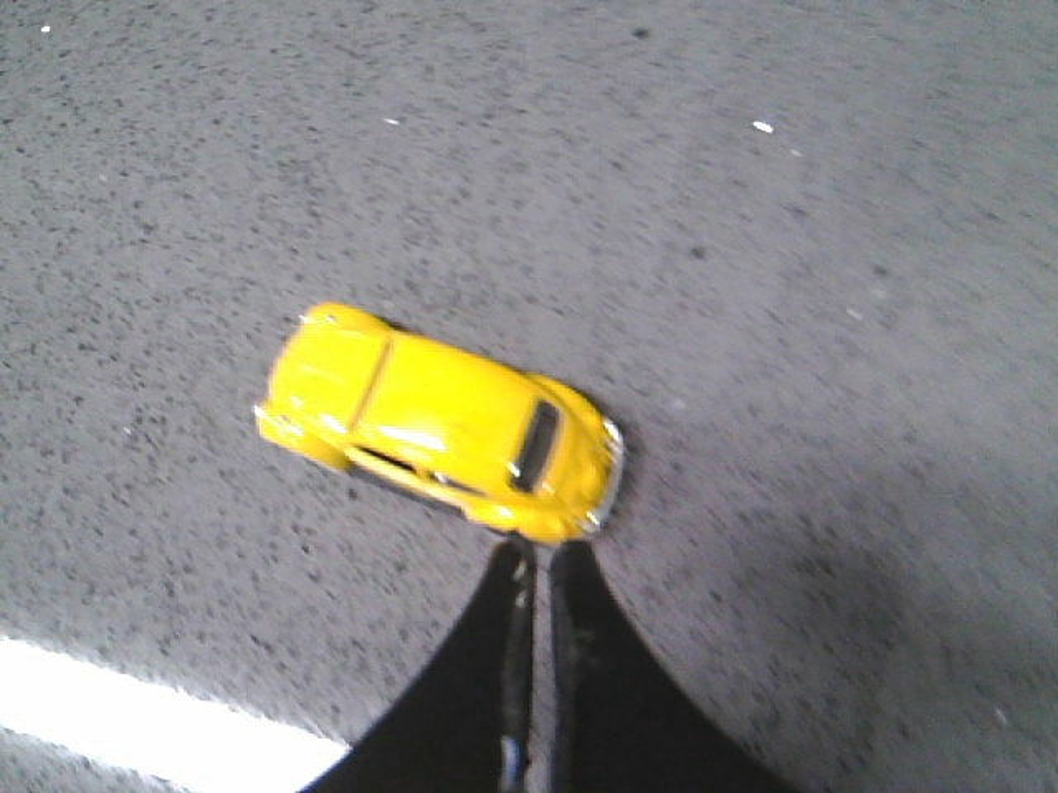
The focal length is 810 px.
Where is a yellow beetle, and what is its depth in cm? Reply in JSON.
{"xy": [505, 445], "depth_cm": 22.2}
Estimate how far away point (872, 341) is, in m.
0.263
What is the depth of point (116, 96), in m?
0.302
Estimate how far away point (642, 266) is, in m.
0.275
